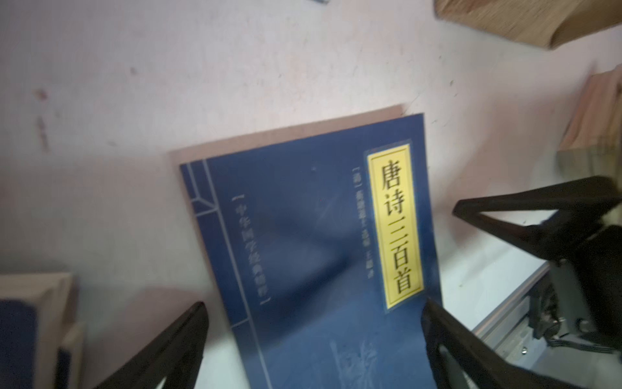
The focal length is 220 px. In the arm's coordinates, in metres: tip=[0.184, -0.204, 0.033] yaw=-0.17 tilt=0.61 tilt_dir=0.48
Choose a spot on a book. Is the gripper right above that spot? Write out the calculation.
Book: at (320, 252)
Going straight down, the gripper lands at: (291, 288)
Offset right in the image ≈ 0.017 m
Offset up in the image ≈ 0.015 m
Image right, in the arm's axes = (cos(yaw), sin(yaw)) = (cos(-0.17), sin(-0.17)) = (0.986, -0.169)
Image up, in the arm's axes = (-sin(yaw), cos(yaw)) = (0.169, 0.986)
Move = offset right × image right + offset up × image up = 0.017 × (0.986, -0.169) + 0.015 × (0.169, 0.986) = (0.019, 0.012) m
Goal = tip + move = (0.184, -0.204) + (0.019, 0.012) = (0.203, -0.192) m
Distance to move = √(0.019² + 0.012²) = 0.022 m
Lined up (within 0.02 m)? 0.022 ≥ 0.02, so no
